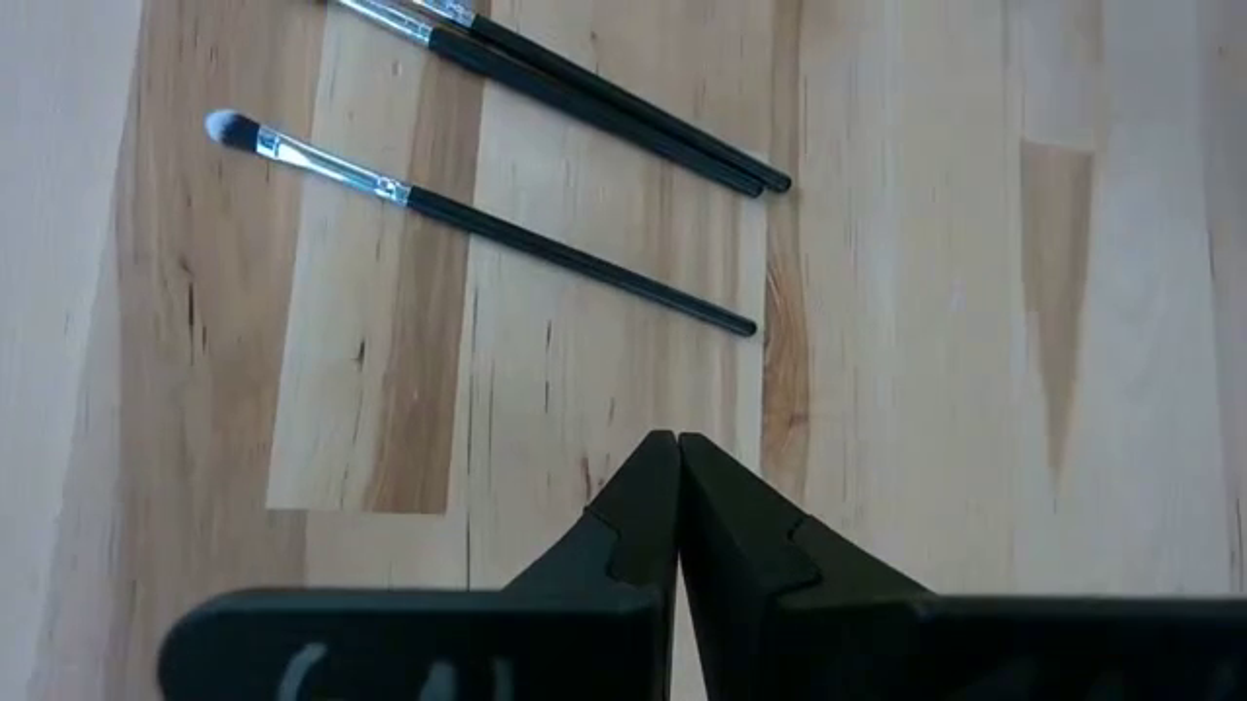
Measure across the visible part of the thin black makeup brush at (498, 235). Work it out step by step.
Real span: about 15.7 cm
Edges: (205, 118), (750, 336)
Span in the image = sqrt((750 - 205)^2 + (336 - 118)^2) = 587 px
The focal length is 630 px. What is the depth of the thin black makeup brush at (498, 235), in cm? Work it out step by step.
Depth = focal length * real span / span in the image = 630 * 15.7 / 587 = 16.9 cm
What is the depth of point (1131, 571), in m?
0.208
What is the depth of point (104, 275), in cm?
15.4
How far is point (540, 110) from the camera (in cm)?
18.2
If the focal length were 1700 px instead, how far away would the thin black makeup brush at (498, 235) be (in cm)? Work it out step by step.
Depth = focal length * real span / span in the image = 1700 * 15.7 / 587 = 45.5 cm
